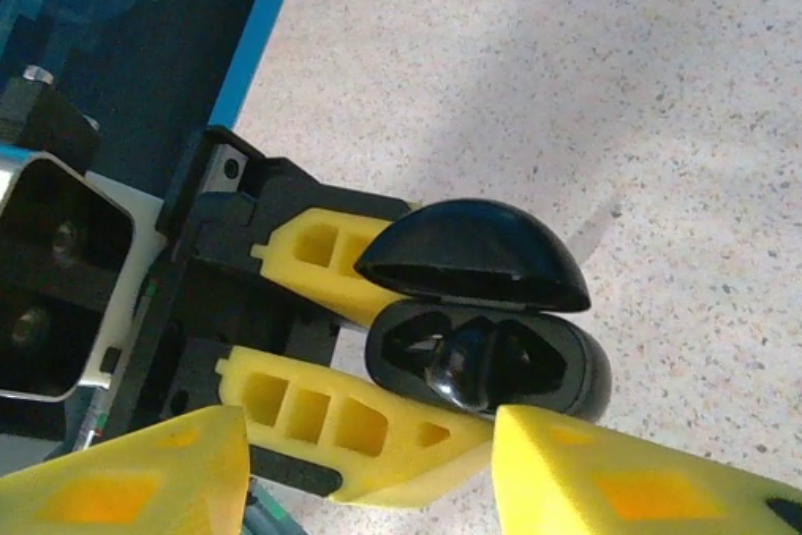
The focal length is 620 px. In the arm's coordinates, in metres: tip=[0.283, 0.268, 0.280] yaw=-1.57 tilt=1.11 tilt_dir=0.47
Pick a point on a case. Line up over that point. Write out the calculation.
Case: pixel (556, 374)
Where the gripper would land: (784, 483)
Error right in the image: about 0.012 m (measured parallel to the ground, though from here the point appears left of the landing spot)
Error up in the image: about 0.012 m
Image right, in the arm's axes = (cos(yaw), sin(yaw)) = (cos(-1.57), sin(-1.57)) = (0.001, -1.000)
Image up, in the arm's axes = (-sin(yaw), cos(yaw)) = (1.000, 0.001)
Move = error right * image right + error up * image up = 0.012 * (0.001, -1.000) + 0.012 * (1.000, 0.001) = (0.012, -0.012) m
Target = tip + move = (0.283, 0.268) + (0.012, -0.012) = (0.295, 0.256) m
Length of the move = sqrt(0.012^2 + (-0.012)^2) = 0.017 m
Lined up to begin with (within 0.02 m)? 0.017 < 0.02, so yes
